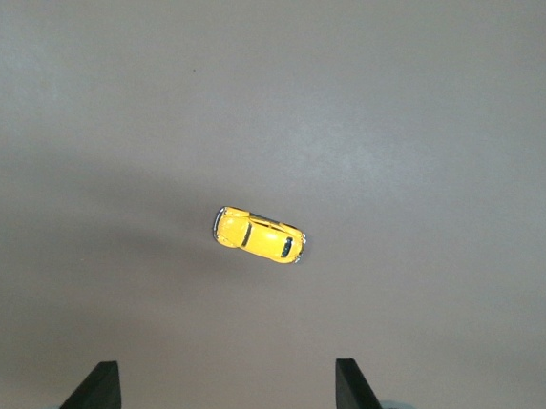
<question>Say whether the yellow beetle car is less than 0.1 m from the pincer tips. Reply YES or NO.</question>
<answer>NO</answer>
